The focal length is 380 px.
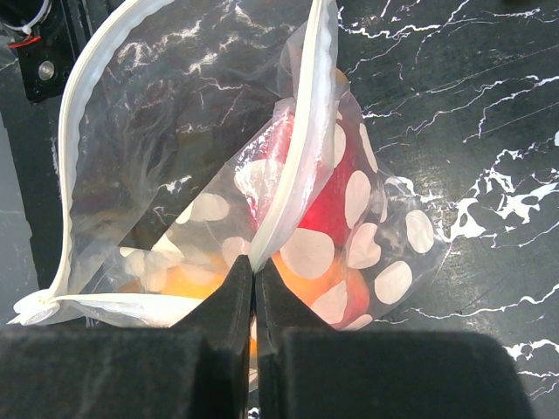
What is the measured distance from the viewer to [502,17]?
272 millimetres

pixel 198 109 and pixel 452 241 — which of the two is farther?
pixel 198 109

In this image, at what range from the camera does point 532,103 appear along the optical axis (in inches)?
10.44

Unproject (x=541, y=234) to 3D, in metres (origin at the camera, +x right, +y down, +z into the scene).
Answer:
(0.175, 0.017, 0.260)

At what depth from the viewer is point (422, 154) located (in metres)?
0.282

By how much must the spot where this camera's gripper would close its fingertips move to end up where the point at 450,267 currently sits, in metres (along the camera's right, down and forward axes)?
(0.131, 0.021, 0.125)

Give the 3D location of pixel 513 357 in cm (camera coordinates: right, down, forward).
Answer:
(15.8, 10.0, 26.1)

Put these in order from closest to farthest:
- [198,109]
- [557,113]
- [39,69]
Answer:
[557,113] < [198,109] < [39,69]

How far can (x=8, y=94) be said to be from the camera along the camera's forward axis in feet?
1.282

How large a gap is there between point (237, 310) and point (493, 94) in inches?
10.35

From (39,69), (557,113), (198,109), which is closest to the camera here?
(557,113)

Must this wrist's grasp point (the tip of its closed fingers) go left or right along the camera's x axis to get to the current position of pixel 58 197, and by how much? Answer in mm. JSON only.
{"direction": "left", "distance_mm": 214}

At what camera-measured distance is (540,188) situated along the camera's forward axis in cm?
26.2

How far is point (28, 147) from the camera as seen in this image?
0.380 meters

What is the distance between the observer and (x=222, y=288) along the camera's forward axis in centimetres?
10.6

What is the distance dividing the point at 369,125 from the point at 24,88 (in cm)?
35.6

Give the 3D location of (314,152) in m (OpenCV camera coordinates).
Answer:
(0.011, -0.018, 0.118)

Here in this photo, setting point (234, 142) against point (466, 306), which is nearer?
point (466, 306)

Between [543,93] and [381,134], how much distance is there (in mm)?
107

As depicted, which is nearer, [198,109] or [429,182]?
[429,182]

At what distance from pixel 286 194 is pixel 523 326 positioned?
0.232m

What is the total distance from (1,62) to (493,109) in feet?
1.566

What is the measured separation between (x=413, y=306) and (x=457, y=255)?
1.89 inches

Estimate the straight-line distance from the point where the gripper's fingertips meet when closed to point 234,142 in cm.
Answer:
18.8

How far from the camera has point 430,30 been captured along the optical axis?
28.4 cm

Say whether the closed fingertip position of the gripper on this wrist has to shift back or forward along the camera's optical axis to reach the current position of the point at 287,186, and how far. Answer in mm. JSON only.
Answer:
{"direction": "back", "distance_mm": 32}

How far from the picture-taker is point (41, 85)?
0.371 metres
